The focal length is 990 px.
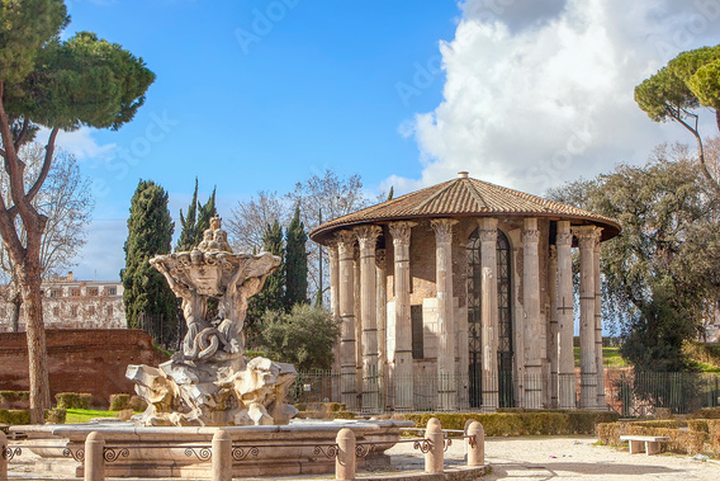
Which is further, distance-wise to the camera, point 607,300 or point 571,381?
point 607,300

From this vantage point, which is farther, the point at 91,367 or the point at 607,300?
the point at 607,300

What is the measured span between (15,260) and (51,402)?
5935 mm

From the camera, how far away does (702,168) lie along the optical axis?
1919 inches

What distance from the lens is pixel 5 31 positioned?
1159 inches

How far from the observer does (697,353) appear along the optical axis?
1830 inches

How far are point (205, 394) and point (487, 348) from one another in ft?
61.4

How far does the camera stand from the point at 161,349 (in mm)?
40496

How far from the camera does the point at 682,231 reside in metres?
45.8

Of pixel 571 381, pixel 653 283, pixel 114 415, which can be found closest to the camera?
pixel 114 415

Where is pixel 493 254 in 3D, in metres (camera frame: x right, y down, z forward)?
(4.73, 0.50, 34.91)

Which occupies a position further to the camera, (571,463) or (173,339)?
(173,339)

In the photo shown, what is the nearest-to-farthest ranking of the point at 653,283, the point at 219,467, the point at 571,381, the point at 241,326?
the point at 219,467
the point at 241,326
the point at 571,381
the point at 653,283

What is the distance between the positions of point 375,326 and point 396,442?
18853mm

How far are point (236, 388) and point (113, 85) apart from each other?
1916 cm

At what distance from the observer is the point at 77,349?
38840 millimetres

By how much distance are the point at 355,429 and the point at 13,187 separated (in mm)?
17937

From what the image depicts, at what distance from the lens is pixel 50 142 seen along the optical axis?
107 feet

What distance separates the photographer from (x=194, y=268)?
18105 millimetres

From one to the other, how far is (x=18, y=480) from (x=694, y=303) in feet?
117

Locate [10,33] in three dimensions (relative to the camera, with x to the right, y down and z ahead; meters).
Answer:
(-10.33, -6.11, 29.52)

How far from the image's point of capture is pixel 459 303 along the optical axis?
3632 centimetres

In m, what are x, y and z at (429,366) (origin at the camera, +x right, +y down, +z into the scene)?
(2.50, 4.53, 35.76)
